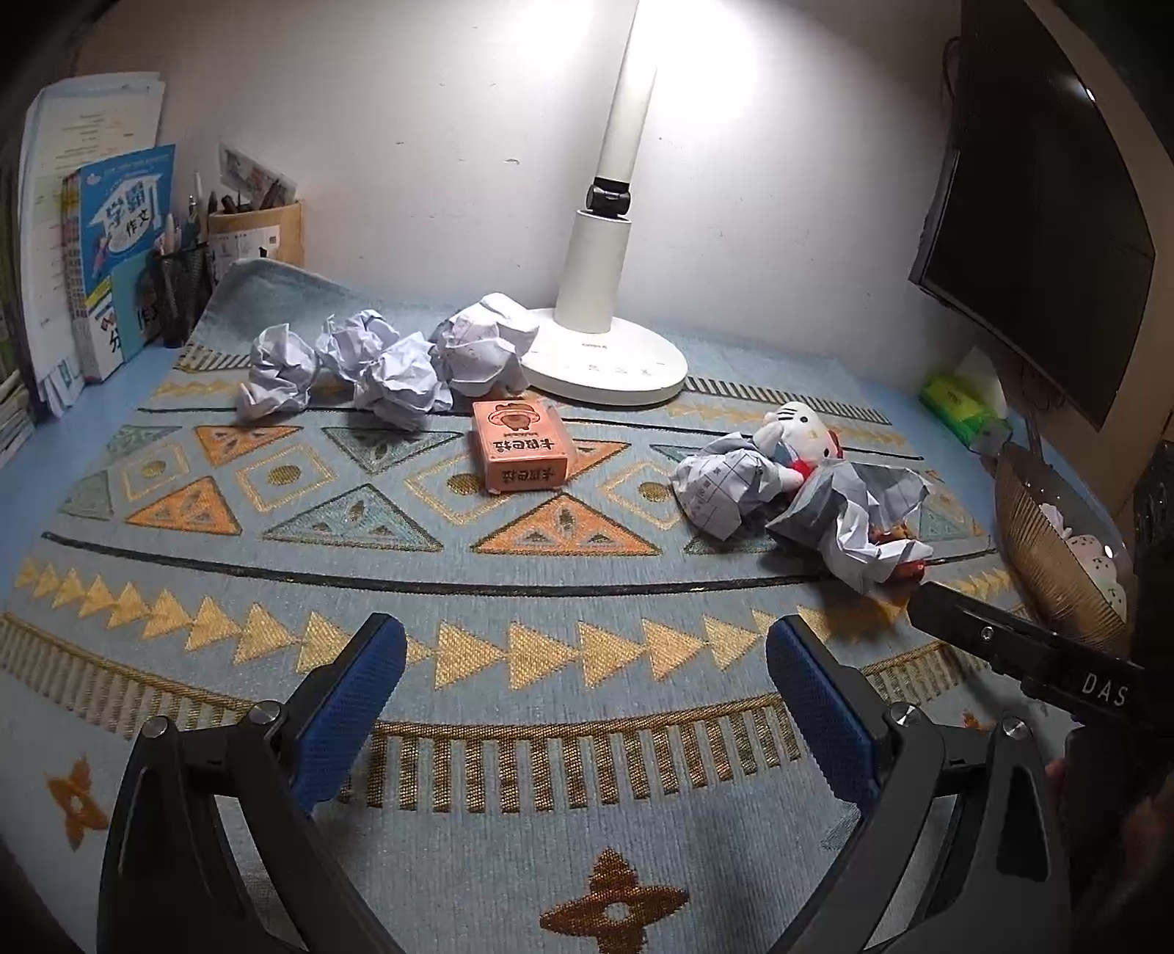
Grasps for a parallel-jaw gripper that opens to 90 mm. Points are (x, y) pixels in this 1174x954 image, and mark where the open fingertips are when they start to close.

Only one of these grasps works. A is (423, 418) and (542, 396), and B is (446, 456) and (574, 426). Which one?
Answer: B

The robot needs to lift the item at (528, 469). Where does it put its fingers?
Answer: [[455, 454], [582, 450]]

